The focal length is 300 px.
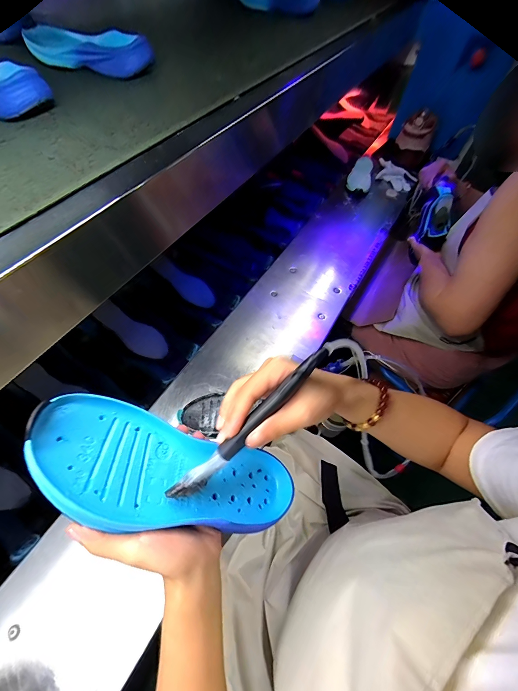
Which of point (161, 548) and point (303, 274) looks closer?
point (161, 548)

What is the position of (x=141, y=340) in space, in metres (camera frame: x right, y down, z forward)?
(-0.278, -0.013, 0.703)

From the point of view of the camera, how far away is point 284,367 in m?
0.259

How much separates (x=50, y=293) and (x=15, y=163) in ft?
0.610

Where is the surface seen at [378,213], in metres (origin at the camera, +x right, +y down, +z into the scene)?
(0.437, -0.485, 1.090)

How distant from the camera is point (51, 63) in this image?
0.481 meters

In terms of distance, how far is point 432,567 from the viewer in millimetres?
204

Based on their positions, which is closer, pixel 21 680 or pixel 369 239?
pixel 21 680

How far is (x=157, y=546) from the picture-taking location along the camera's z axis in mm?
228

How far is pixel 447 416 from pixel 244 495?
24.0 centimetres

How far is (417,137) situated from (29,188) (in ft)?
4.920

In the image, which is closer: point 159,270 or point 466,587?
point 466,587

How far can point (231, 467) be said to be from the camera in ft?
0.986

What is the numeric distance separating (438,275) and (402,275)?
1.127 ft

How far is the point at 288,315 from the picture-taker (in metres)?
0.759

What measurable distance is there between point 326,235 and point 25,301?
2.727 ft

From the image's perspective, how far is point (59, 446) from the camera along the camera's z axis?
0.715 feet

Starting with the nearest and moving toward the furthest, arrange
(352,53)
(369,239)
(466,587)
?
(466,587), (352,53), (369,239)

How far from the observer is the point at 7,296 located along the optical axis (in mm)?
410

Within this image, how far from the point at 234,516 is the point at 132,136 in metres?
0.459

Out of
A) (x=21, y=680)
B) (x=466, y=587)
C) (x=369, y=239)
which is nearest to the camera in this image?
(x=466, y=587)

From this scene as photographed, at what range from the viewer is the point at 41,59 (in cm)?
48.2

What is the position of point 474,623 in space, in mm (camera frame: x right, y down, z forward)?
(119, 153, 166)
